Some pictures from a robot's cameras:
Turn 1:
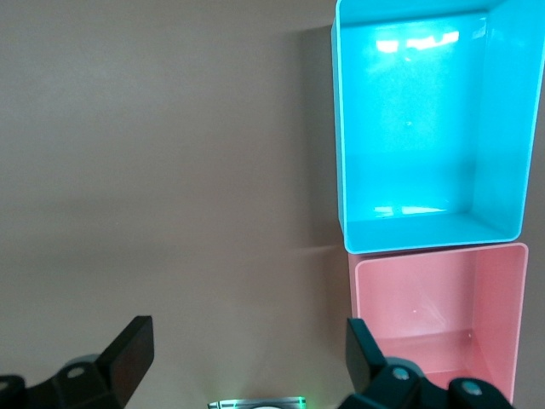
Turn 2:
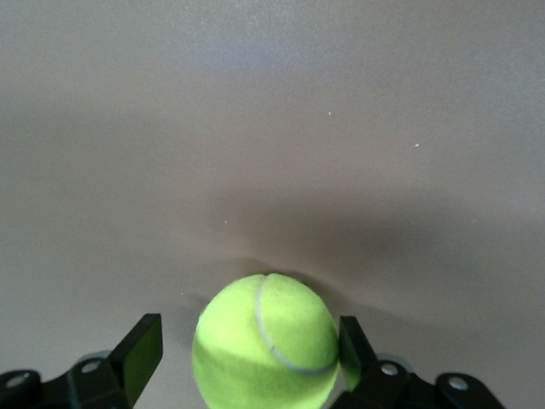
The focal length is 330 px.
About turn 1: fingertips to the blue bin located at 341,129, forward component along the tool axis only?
roughly 257 millimeters
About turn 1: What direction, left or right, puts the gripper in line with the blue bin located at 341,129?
right
